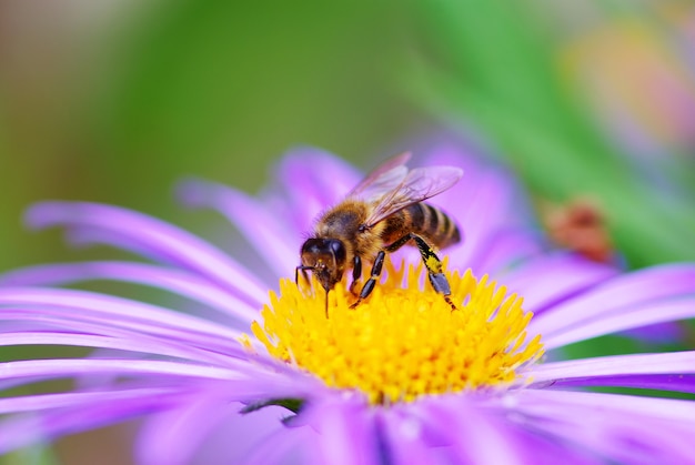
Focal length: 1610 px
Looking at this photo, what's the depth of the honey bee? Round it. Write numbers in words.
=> Eleven centimetres
